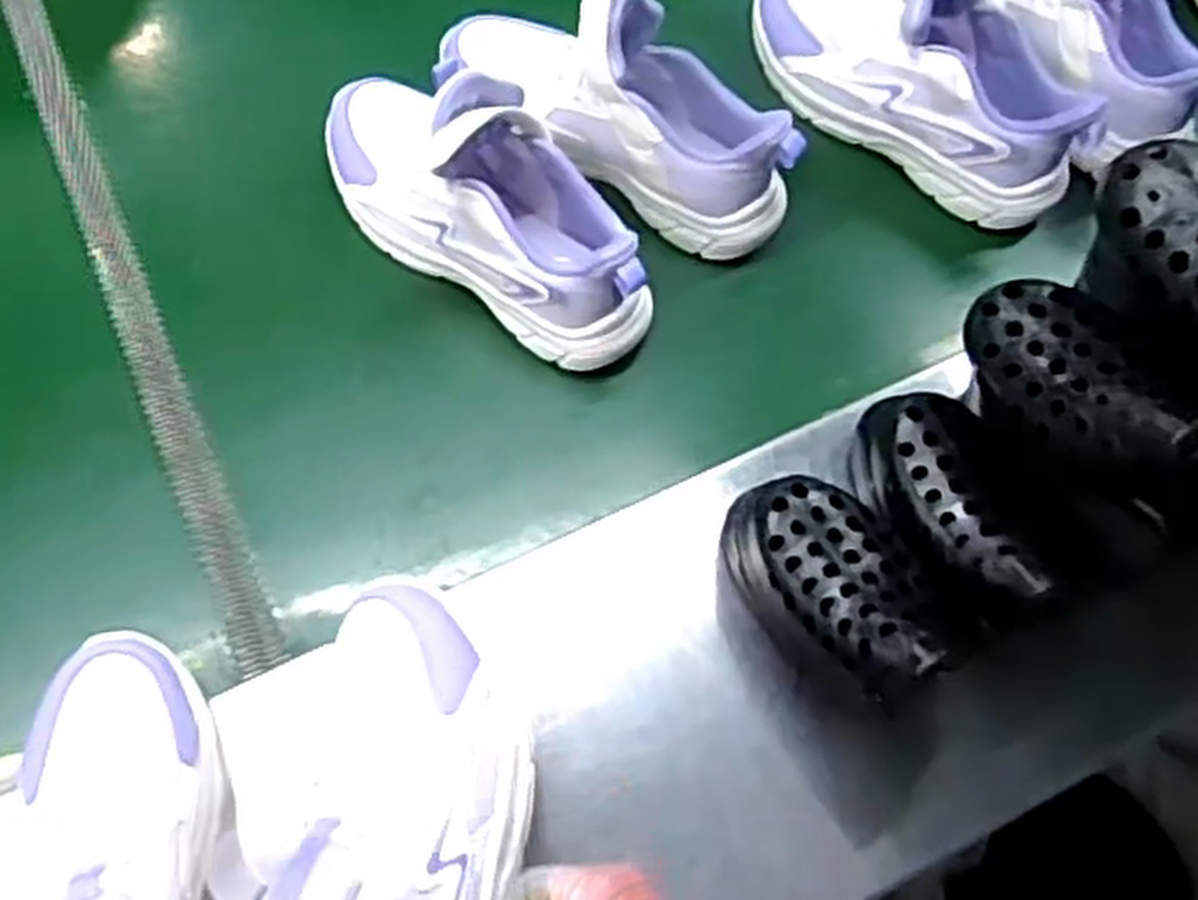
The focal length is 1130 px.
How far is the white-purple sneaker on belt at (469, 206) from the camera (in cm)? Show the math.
Edges: (361, 79), (607, 370)
Real size ≈ 23.8 cm
Apparent size = √((607 − 361)² + (370 − 79)²) = 381 px
Distance = focal length × real size / apparent size = 1130 × 23.8 / 381 = 70.6 cm
